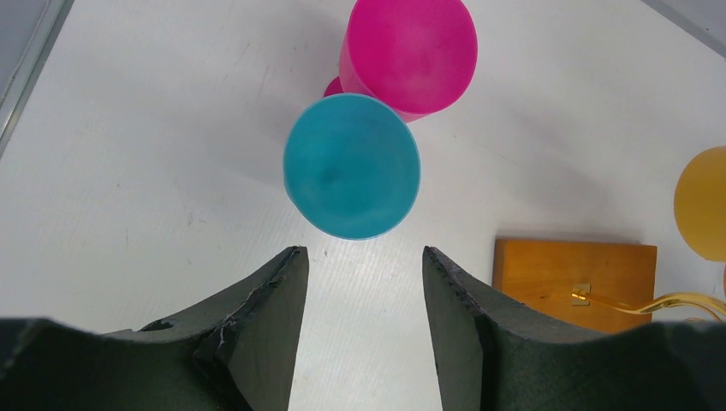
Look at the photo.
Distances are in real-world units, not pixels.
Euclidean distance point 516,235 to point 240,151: 32 centimeters
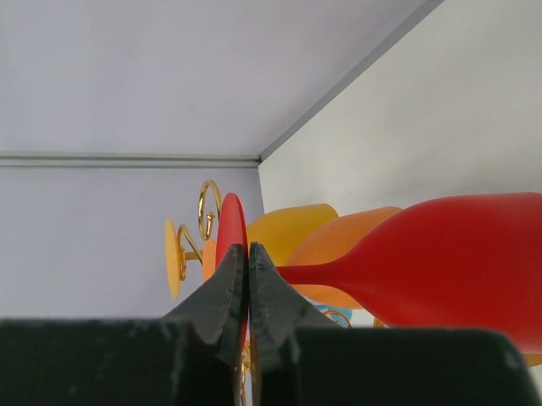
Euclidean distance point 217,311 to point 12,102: 71 centimeters
